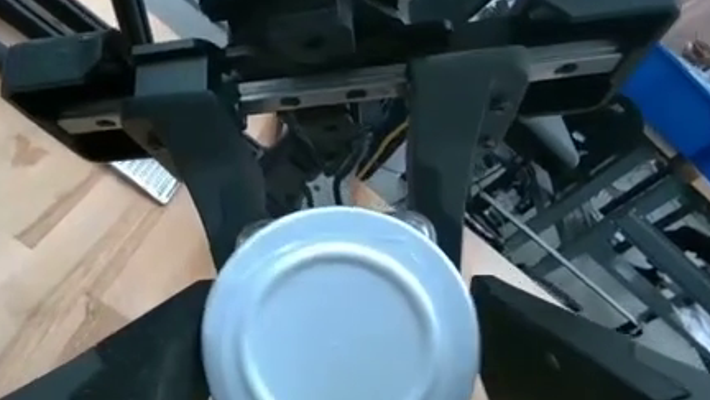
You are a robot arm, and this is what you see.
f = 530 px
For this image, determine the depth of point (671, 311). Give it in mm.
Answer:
I'd say 3202 millimetres.
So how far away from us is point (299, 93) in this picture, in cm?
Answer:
Its depth is about 15.9 centimetres.
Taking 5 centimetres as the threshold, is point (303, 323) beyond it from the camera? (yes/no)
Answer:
Yes
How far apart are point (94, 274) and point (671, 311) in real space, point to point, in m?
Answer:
About 3.498 metres, straight-line.
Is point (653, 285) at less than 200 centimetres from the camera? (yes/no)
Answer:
No
